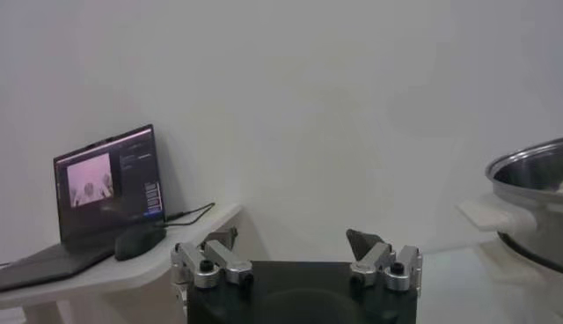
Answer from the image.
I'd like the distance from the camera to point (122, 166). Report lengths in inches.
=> 29.4 in.
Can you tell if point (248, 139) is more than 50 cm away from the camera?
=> Yes.
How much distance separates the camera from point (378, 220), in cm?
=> 62.0 cm.
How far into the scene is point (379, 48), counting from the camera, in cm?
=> 58.7 cm.
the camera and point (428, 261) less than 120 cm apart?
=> Yes.
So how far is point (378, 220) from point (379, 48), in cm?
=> 35.5 cm.
